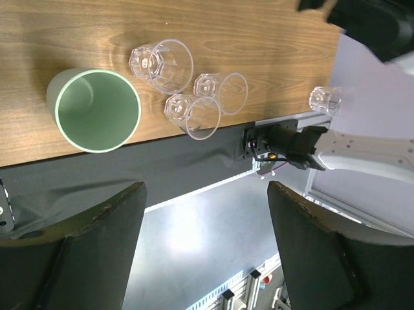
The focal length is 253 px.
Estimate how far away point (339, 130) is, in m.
0.792
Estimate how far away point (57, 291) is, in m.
0.066
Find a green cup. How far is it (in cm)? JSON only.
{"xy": [97, 110], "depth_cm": 31.6}
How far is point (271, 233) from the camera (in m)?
0.797
